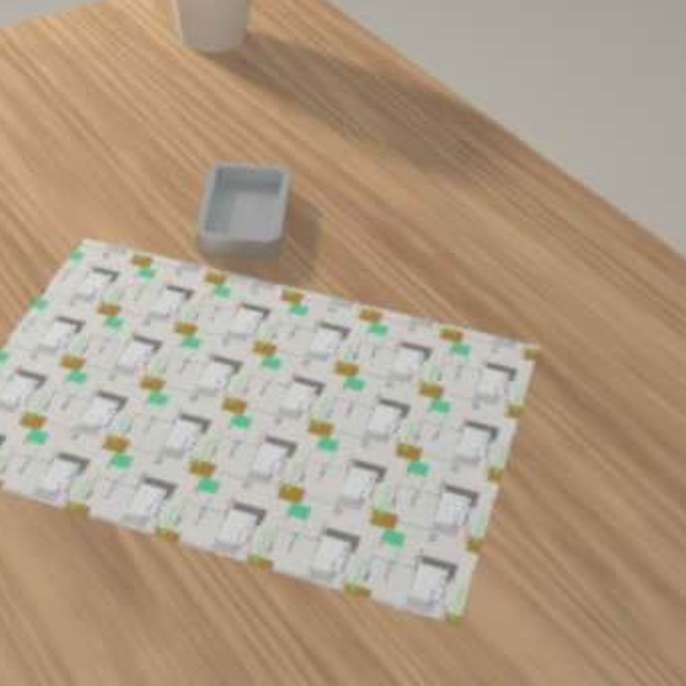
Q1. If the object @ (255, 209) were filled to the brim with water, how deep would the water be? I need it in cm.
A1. 1.1 centimeters

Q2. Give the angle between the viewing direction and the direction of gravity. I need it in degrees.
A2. 48°

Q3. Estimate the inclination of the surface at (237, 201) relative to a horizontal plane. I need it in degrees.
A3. 0°

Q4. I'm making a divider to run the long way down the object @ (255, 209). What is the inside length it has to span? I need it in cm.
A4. 7.3 centimeters

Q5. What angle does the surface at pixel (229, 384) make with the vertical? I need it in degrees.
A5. 90°

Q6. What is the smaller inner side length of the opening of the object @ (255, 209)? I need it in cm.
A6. 4.4 centimeters

